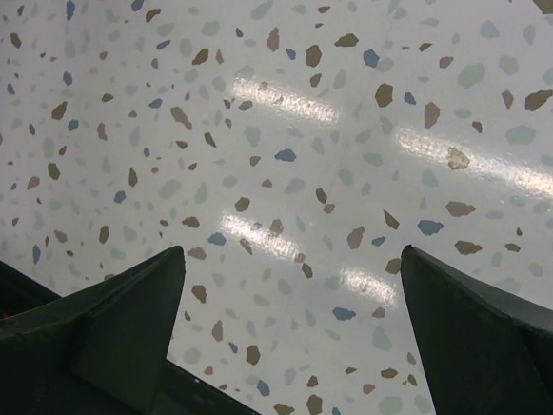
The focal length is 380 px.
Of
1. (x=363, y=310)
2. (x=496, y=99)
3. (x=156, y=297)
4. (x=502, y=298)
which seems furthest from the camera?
(x=363, y=310)

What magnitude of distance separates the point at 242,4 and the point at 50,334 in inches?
13.57

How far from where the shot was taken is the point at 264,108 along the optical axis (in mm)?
339

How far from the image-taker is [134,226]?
0.39 m

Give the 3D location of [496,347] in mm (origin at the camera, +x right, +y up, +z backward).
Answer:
(47, -30, -76)

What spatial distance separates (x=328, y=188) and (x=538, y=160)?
15.9cm

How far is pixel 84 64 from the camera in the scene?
410 millimetres

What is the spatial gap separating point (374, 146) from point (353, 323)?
15.0 cm

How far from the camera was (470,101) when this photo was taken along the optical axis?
0.28 meters

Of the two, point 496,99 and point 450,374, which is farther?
point 496,99

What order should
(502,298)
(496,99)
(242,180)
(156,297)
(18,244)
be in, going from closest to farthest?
(502,298)
(156,297)
(496,99)
(242,180)
(18,244)

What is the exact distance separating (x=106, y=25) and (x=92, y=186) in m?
0.17

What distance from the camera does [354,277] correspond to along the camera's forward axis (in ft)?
1.03

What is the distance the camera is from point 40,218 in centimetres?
43.8

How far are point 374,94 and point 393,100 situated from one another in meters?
0.02

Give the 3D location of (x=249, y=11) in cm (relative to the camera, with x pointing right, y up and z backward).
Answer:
(-2.4, 17.8, -34.2)

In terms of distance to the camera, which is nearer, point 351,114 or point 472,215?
point 472,215

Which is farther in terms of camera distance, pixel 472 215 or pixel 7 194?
pixel 7 194

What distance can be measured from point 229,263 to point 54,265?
0.726 ft

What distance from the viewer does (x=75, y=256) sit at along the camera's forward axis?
421 mm

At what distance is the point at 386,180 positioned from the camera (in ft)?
0.99

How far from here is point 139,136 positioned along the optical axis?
1.270 feet

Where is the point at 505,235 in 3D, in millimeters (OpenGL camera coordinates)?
(174, -21, -273)
